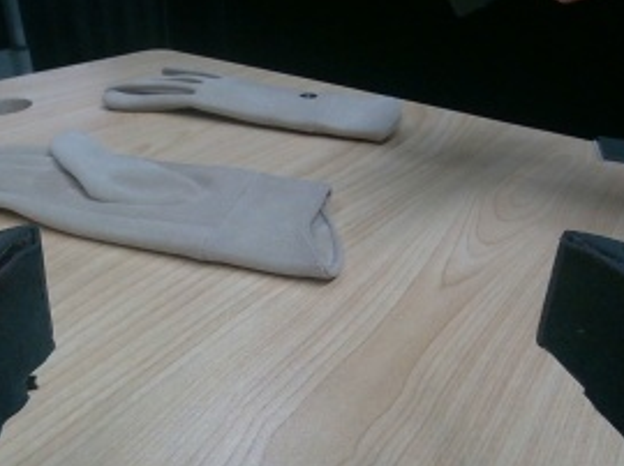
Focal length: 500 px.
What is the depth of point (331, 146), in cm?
35.3
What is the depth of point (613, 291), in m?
0.074
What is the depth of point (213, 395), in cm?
16.6
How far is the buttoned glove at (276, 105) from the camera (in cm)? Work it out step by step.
True size ≈ 24.1 cm
Edges: (111, 85), (397, 120)
Apparent size = √((397 − 111)² + (120 − 85)²) = 288 px
Distance = focal length × true size ÷ apparent size = 500 × 24.1 ÷ 288 = 41.8 cm
